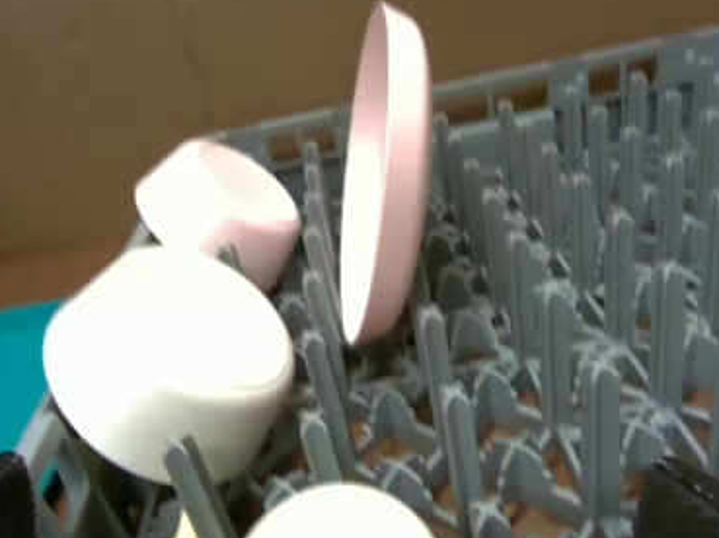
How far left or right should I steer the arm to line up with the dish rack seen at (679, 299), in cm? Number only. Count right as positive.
14.8

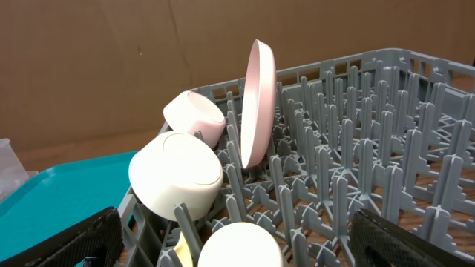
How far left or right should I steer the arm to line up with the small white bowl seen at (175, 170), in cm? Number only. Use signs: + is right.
-6.7

